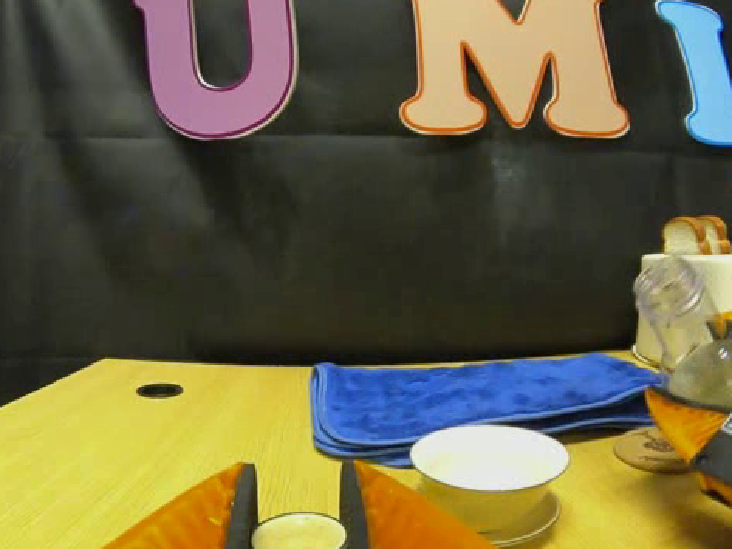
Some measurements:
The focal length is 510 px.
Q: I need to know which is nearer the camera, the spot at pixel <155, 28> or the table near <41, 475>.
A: the table near <41, 475>
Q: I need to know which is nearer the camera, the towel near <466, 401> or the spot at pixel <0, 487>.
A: the spot at pixel <0, 487>
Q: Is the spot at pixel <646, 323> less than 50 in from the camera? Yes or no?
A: yes
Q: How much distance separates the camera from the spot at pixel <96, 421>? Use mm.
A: approximately 390 mm
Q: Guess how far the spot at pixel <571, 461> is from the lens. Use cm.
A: approximately 32.4 cm
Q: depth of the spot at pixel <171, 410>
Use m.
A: approximately 0.448 m
